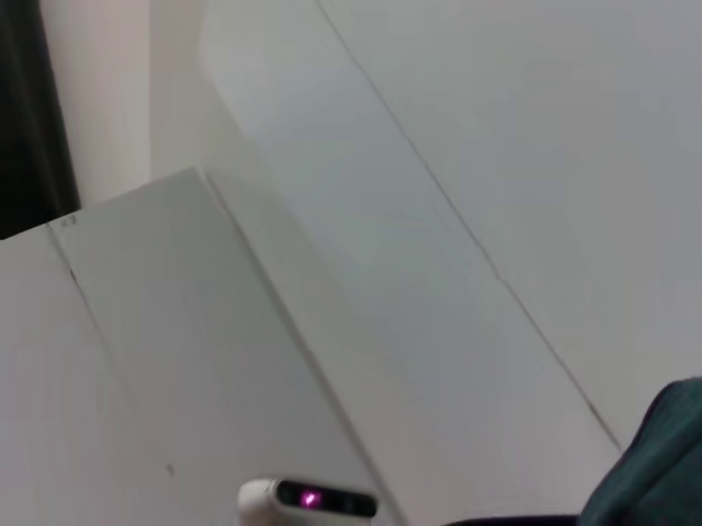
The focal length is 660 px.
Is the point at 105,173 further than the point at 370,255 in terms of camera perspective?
Yes

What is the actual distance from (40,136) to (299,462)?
2327 millimetres

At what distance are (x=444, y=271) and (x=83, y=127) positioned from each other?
203.2cm

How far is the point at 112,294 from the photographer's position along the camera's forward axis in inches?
55.50

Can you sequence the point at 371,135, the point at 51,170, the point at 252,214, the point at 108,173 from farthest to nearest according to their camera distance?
the point at 51,170
the point at 108,173
the point at 252,214
the point at 371,135

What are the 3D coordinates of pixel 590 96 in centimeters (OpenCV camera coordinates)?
(18.2, -13.2, 52.4)

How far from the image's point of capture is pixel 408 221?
2.671ft

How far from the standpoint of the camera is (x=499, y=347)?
75.6 centimetres

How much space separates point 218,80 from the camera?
45.98 inches

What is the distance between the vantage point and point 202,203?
1490mm

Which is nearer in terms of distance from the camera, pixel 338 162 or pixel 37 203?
pixel 338 162

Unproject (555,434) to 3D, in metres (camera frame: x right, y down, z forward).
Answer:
(0.216, 0.186, 0.733)

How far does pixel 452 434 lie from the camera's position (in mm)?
933

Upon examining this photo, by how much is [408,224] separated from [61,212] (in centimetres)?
304.3

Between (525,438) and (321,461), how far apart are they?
647 millimetres

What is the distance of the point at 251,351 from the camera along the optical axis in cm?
139.1

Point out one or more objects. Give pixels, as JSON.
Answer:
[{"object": "purple light", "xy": [308, 499]}]

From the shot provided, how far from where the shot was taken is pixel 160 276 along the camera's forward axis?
4.689ft
